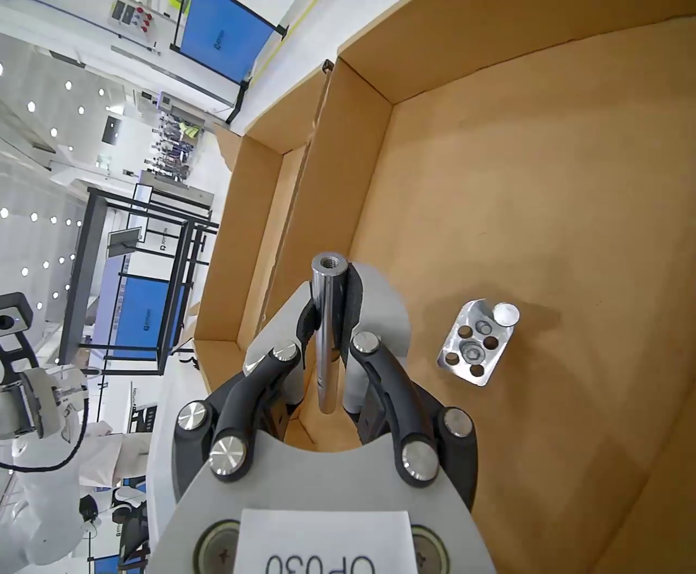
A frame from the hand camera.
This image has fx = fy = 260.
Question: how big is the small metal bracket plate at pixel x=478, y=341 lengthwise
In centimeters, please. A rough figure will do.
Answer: 4

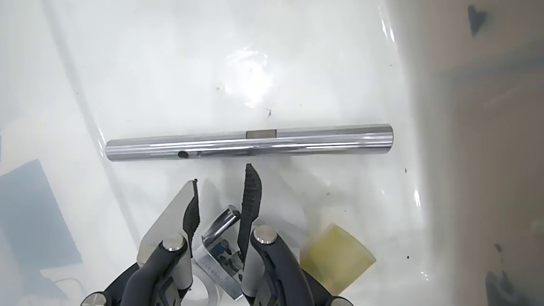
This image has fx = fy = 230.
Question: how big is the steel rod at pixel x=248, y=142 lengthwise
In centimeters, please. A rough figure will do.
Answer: 17

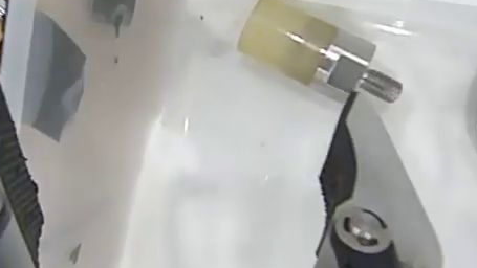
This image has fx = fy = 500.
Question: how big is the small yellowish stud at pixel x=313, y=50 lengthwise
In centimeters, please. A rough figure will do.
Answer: 6

